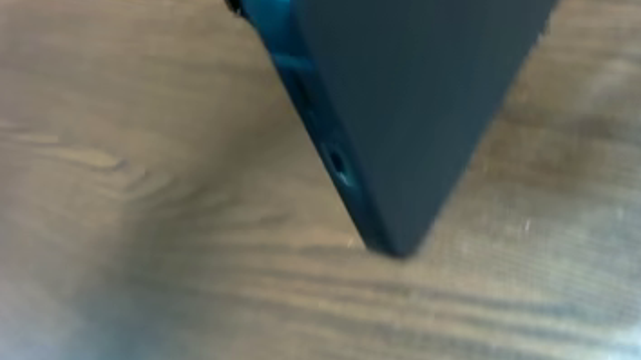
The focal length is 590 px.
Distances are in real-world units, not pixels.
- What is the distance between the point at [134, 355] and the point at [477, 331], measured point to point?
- 24.5 cm
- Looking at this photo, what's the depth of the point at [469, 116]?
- 12.7 cm
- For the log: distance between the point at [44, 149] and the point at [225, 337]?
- 29.8 cm
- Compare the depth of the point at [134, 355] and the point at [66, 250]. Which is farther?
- the point at [66, 250]
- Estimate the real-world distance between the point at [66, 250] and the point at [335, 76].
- 45.9 cm
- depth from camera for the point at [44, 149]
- 55.6 cm
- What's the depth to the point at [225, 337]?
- 36.4 cm
